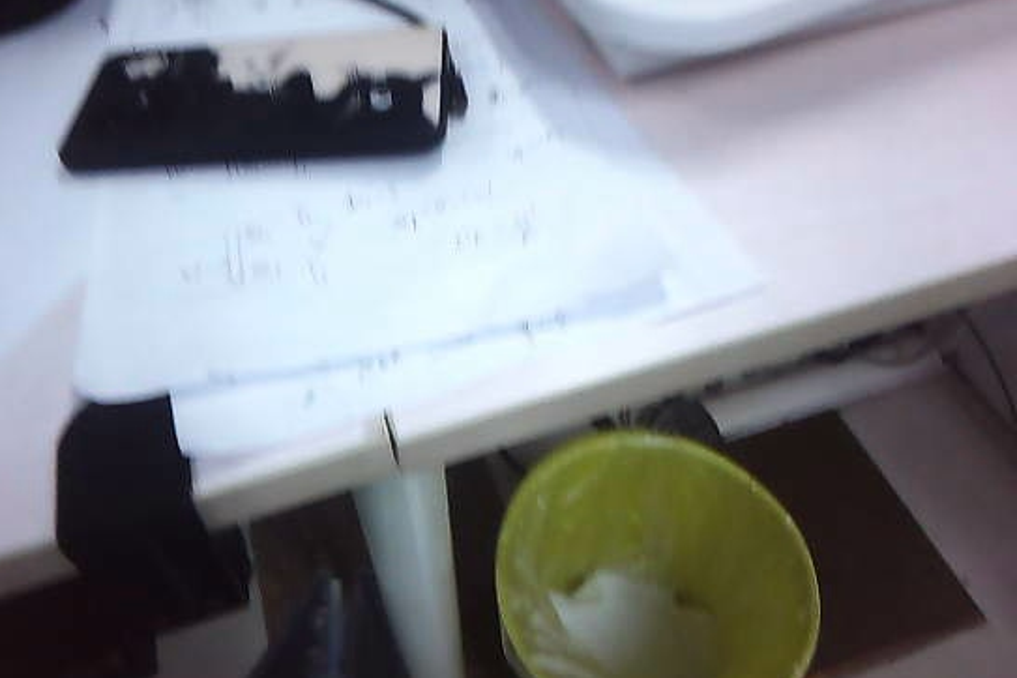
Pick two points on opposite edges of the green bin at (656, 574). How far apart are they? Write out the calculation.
True size ≈ 26.2 cm
Edges: (495, 566), (813, 566)
Size in pixels = 813 - 495 = 318 px
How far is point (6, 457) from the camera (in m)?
0.276
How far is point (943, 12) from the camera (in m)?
0.412
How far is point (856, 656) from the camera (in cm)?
89.3
